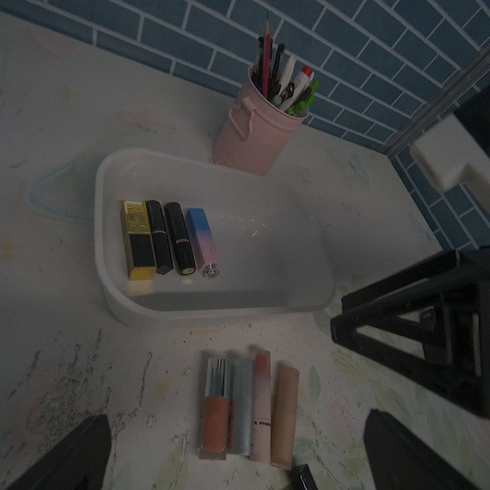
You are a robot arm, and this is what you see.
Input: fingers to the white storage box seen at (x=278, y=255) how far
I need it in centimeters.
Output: 29.5
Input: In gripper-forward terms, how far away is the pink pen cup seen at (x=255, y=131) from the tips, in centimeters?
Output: 32.3
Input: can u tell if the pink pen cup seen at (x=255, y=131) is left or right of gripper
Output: right
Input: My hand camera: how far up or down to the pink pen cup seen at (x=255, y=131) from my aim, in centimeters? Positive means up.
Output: 6.9
